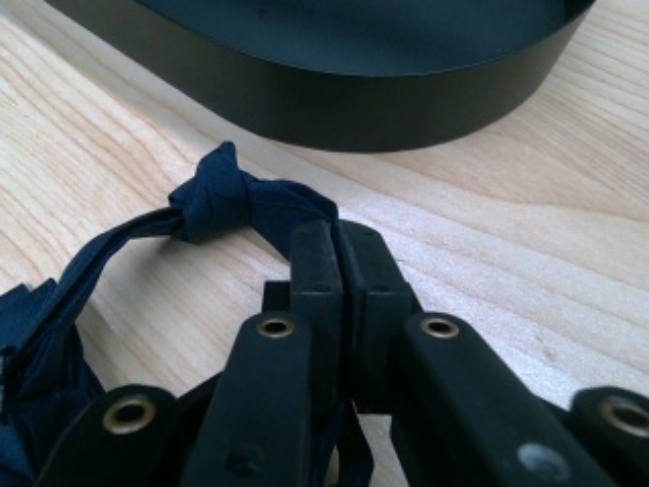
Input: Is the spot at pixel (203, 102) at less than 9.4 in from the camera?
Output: yes
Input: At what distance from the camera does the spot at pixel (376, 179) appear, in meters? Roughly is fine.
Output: 0.13 m
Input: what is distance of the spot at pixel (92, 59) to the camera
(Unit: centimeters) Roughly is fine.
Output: 15 cm
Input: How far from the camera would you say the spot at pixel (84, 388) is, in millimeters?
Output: 83 mm
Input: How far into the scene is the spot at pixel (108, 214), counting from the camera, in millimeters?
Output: 120 mm
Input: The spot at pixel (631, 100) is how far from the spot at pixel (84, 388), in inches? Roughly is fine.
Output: 7 in
